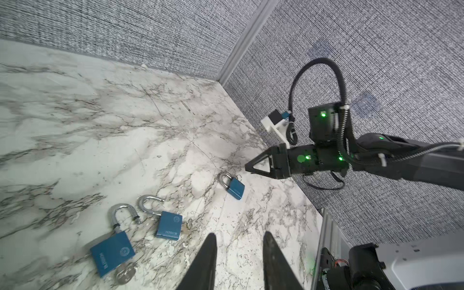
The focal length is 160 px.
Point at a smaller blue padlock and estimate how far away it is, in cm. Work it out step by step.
Position in the image: (235, 187)
Edge pixels: (221, 172), (242, 195)
Apparent span = √((242 - 221)² + (195 - 172)²) = 31 px
Actual span ≈ 7.4 cm
Depth = focal length · actual span / apparent span = 160 · 7.4 / 31 = 38.2 cm
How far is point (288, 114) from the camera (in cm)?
36.1
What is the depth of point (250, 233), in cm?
36.2
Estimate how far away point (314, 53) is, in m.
0.597
